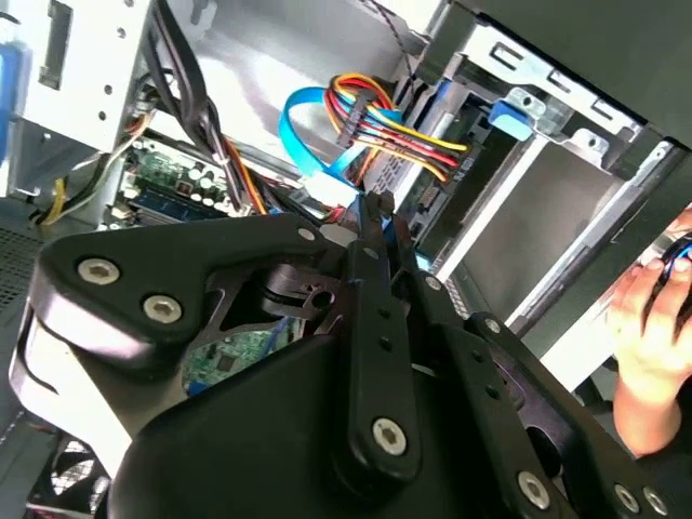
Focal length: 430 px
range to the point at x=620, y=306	16.1 in
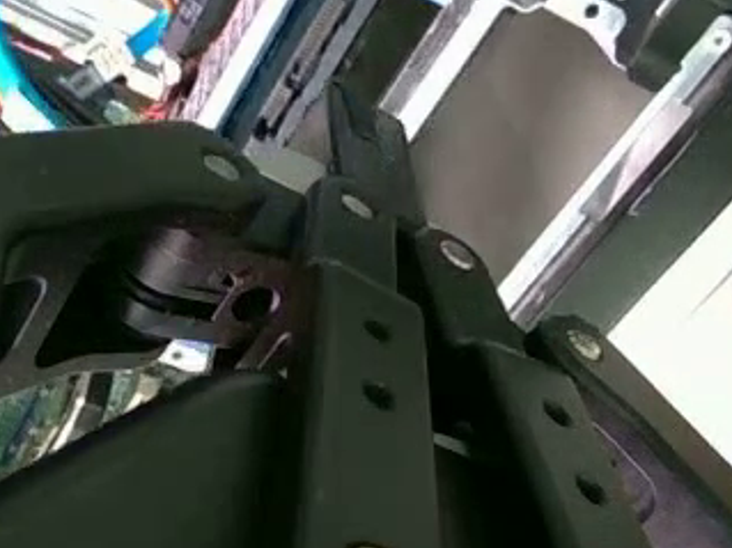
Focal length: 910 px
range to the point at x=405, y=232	5.1 in
